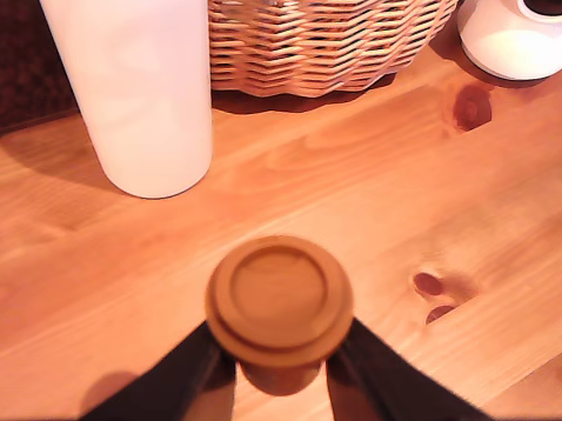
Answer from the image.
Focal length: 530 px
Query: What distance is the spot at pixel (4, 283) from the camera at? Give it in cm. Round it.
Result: Around 27 cm
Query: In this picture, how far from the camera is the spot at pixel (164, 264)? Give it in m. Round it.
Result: Around 0.29 m
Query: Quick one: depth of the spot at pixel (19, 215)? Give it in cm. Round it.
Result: Around 29 cm
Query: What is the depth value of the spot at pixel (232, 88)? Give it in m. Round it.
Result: Around 0.33 m
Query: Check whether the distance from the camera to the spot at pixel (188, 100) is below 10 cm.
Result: No
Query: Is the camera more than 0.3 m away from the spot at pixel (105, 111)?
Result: No
